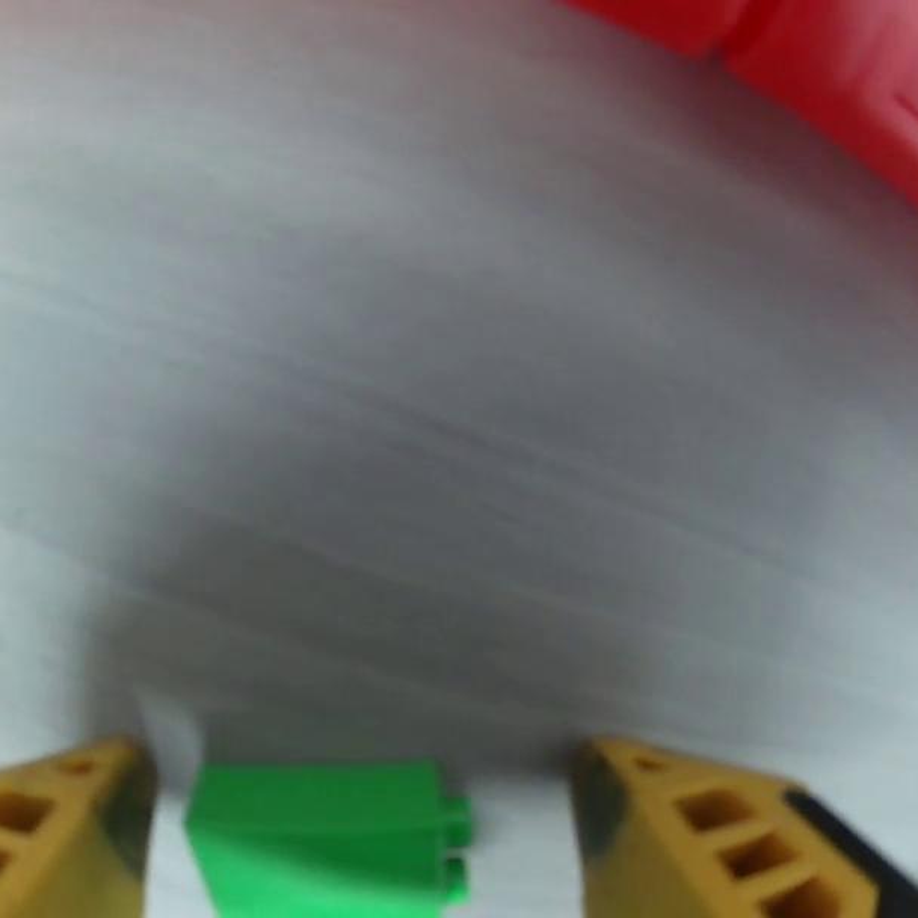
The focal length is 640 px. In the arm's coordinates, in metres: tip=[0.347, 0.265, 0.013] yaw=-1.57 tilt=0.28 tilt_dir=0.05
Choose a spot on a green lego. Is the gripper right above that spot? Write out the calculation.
Green lego: pixel (314, 832)
Spot straight below the gripper: (385, 776)
Offset right in the picture ≈ -0.010 m
Offset up in the picture ≈ -0.001 m
Picture right, in the arm's axes = (cos(yaw), sin(yaw)) = (cos(-1.57), sin(-1.57)) = (0.001, -1.000)
Picture up, in the arm's axes = (-sin(yaw), cos(yaw)) = (1.000, 0.001)
Move = offset right × picture right + offset up × picture up = -0.010 × (0.001, -1.000) + (-0.001) × (1.000, 0.001) = (-0.001, 0.010) m
New position = tip + move = (0.347, 0.265) + (-0.001, 0.010) = (0.346, 0.275) m
Distance to move = √((-0.001)² + 0.010²) = 0.010 m
Lined up (within 0.02 m)? 0.010 < 0.02, so yes
